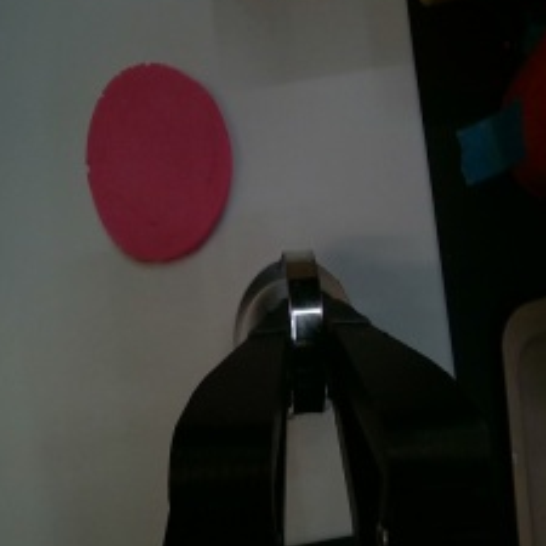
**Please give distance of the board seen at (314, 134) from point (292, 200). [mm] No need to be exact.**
Around 30 mm, point to point.

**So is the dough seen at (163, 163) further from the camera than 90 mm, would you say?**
Yes

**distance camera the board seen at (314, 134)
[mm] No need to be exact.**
212 mm.

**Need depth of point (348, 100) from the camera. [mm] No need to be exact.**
It's 212 mm away.

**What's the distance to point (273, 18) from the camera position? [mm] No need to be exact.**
It's 214 mm away.

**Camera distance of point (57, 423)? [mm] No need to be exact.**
Its depth is about 214 mm.

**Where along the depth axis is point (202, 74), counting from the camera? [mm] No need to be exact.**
About 215 mm from the camera.

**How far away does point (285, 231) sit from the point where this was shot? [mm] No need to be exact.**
Close to 212 mm.

